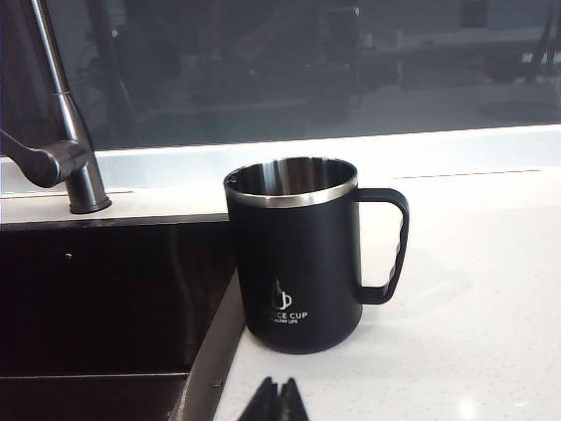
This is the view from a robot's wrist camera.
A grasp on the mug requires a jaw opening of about four inches.
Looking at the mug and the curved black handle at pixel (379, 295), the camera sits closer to the mug.
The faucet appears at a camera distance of twenty inches.
